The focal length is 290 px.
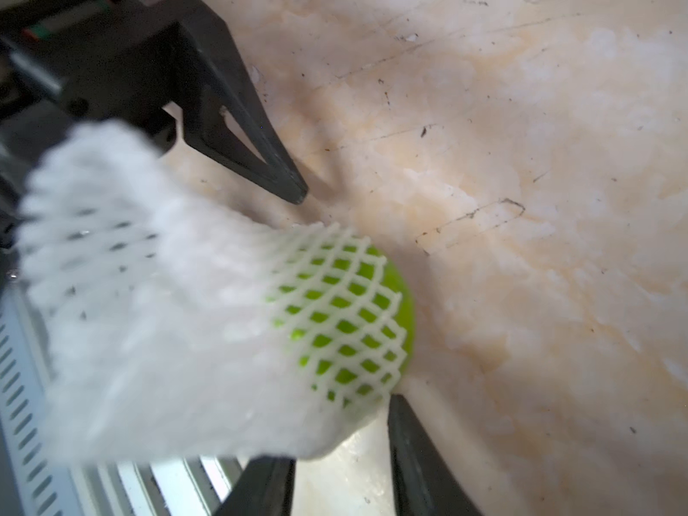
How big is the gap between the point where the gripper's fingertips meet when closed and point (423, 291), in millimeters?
84

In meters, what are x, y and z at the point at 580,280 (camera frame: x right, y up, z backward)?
(0.115, -0.010, -0.144)

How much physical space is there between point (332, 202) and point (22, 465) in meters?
0.267

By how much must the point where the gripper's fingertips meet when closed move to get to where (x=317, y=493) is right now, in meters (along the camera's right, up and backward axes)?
(-0.012, -0.064, -0.054)

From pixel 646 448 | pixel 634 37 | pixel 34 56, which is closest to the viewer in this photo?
pixel 34 56

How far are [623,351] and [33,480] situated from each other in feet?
1.146

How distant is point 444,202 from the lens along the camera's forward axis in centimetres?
16.6

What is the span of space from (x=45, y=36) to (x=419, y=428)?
0.156m

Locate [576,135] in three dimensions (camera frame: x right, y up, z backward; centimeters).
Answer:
(12.5, 6.2, -15.8)

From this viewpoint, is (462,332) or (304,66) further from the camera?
(304,66)

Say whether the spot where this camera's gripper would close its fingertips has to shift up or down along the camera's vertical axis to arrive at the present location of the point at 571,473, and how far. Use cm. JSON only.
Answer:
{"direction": "down", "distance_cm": 3.8}

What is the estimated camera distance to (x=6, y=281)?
23.1 centimetres

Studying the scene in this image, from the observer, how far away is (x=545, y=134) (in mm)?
162

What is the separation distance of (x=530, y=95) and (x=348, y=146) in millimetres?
109

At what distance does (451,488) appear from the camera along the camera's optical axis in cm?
6.3

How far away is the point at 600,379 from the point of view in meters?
0.134

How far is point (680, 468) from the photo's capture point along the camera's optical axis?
0.122 metres

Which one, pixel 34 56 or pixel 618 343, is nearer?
pixel 34 56

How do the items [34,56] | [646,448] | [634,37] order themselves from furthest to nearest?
[634,37] → [646,448] → [34,56]

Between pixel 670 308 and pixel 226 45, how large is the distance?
8.82 inches

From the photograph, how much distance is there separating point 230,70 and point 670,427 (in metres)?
0.233

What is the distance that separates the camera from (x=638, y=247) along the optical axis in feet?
0.463

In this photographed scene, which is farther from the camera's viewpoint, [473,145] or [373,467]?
[473,145]

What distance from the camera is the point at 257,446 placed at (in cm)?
7.7

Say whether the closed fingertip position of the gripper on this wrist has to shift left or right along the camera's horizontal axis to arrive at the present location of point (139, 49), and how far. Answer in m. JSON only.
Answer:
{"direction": "left", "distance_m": 0.073}

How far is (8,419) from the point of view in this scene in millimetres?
203

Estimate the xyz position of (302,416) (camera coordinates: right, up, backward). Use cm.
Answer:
(-1.2, -4.2, -8.3)
